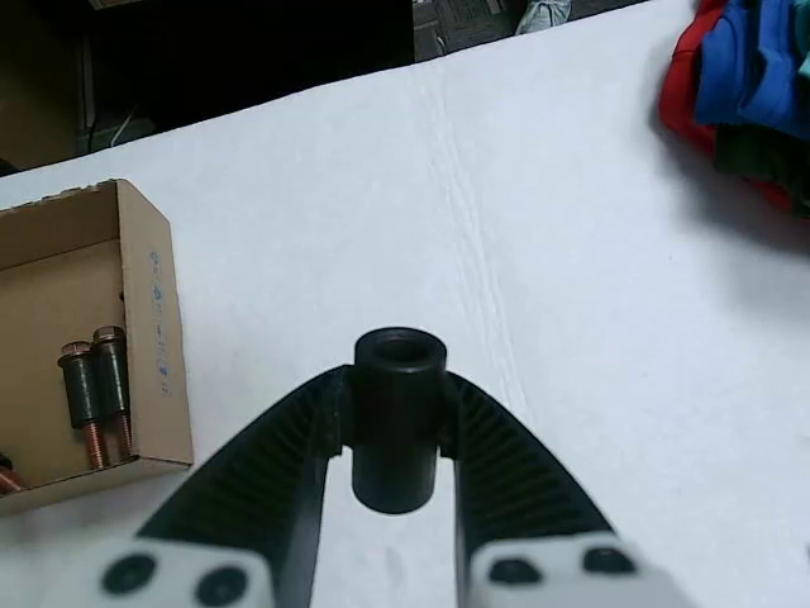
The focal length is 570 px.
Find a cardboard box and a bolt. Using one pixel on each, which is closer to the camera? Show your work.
Cardboard box: pixel (80, 247), depth ≈ 36.1 cm
Bolt: pixel (77, 357), depth ≈ 31.7 cm
Depths: 31.7 < 36.1
Answer: bolt
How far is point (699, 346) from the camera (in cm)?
29.7
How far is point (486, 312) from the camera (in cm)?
31.8
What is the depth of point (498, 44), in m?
0.380
